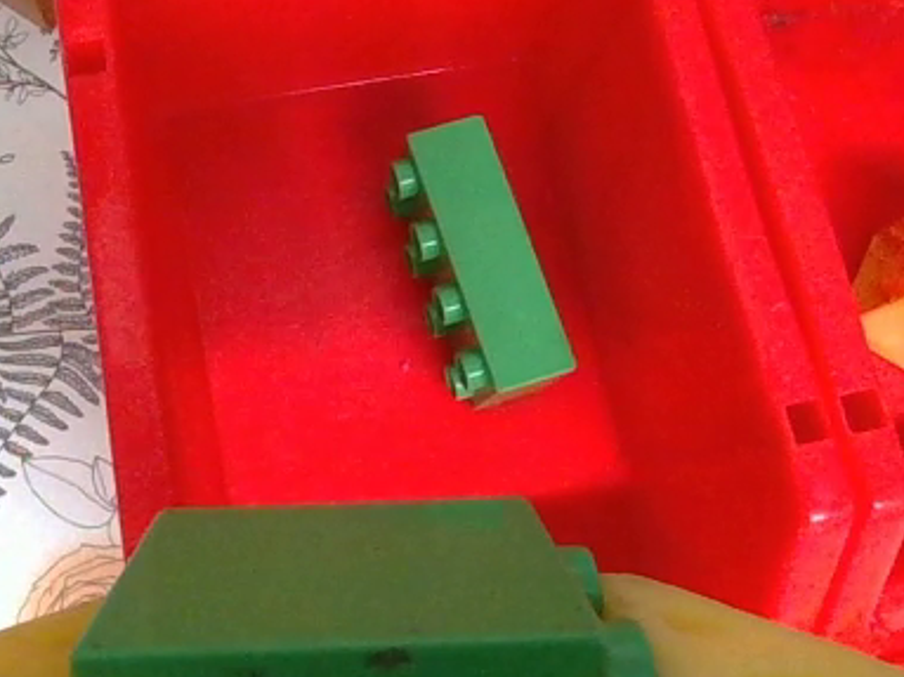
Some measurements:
> Sweeping sideways from the photo's centre, which direction gets you to the edge without ever passing the shallow red plastic tray near (711, 27), left or right?
left
> If a pan meant to centre the shallow red plastic tray near (711, 27) went the wrong way, which edge of the view would the shallow red plastic tray near (711, 27) drift toward, right or left?
right
